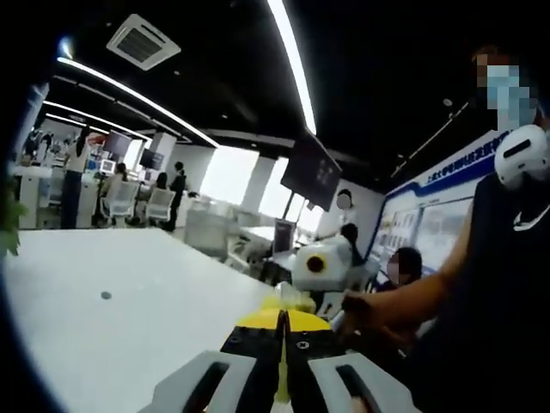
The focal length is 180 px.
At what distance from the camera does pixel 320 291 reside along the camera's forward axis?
0.226 m

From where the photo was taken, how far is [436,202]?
67.32 inches

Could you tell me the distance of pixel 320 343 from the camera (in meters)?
0.065

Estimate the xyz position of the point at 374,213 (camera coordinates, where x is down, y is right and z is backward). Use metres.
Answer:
(-0.268, 2.298, -4.273)

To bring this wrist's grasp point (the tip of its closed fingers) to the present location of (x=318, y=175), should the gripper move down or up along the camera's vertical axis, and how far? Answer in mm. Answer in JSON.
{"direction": "up", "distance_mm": 349}

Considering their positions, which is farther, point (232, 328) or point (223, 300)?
point (223, 300)

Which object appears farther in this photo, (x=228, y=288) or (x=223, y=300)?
(x=228, y=288)

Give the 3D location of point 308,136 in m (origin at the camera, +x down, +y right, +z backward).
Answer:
(-0.470, 0.126, -0.890)

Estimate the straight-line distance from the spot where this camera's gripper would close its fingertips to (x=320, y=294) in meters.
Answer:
0.123

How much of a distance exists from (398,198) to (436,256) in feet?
7.417

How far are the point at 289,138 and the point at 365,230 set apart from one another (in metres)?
2.948

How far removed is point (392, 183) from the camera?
3913 mm

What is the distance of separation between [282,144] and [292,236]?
357.1 cm

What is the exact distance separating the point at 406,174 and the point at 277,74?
3088 mm

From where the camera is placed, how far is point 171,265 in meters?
0.710

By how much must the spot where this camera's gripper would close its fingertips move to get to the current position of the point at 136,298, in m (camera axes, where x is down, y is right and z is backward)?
(0.181, -0.459, -0.265)

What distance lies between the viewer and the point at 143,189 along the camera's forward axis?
2.698 meters

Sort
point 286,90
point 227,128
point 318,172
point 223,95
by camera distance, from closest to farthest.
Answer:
point 318,172, point 286,90, point 223,95, point 227,128

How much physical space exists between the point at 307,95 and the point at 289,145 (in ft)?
8.392

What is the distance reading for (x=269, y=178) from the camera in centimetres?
515.5

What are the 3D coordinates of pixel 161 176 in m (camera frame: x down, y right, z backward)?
(-0.820, -2.131, -2.546)

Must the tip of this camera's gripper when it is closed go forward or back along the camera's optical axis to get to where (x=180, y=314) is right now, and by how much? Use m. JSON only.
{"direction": "forward", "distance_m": 0.318}

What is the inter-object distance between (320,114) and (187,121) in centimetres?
329.4

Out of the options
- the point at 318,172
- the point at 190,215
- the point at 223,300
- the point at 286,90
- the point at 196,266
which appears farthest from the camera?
the point at 286,90

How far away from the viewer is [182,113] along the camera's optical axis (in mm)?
3487

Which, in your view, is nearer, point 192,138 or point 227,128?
point 227,128

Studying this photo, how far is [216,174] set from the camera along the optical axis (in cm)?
537.1
